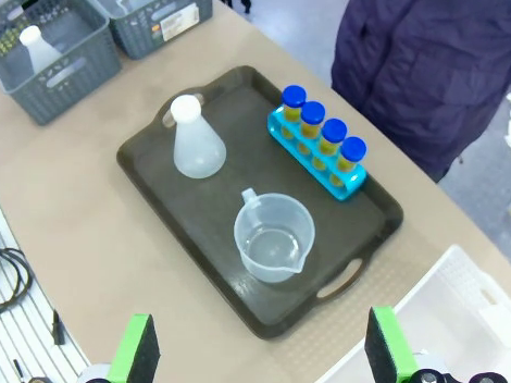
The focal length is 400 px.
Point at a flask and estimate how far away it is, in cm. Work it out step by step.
Position in the image: (196, 137)
Edge pixels: (175, 138), (218, 134)
Apparent size = √((218 − 175)² + (138 − 134)²) = 43 px
Physical size ≈ 6.2 cm
Depth = focal length × physical size / apparent size = 400 × 6.2 / 43 = 57.7 cm
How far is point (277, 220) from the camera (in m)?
0.530
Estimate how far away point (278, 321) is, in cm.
53.5
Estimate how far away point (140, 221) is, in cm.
59.9
